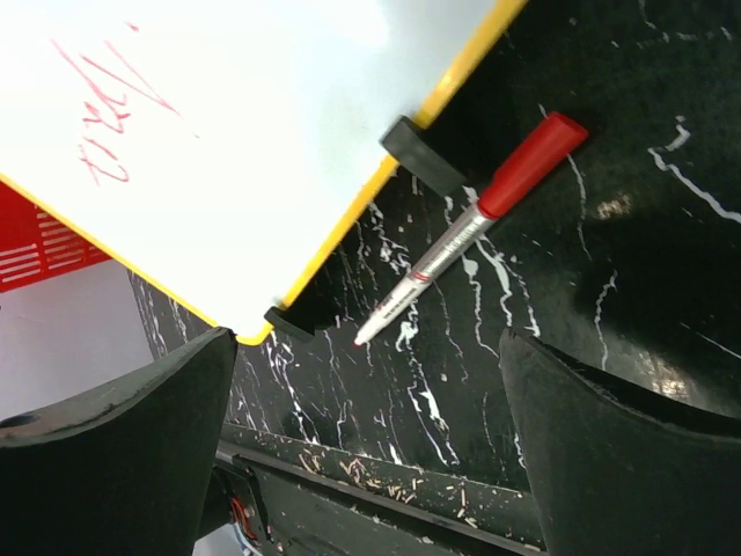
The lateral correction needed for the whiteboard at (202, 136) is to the left.
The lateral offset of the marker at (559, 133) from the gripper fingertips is 6 cm right.
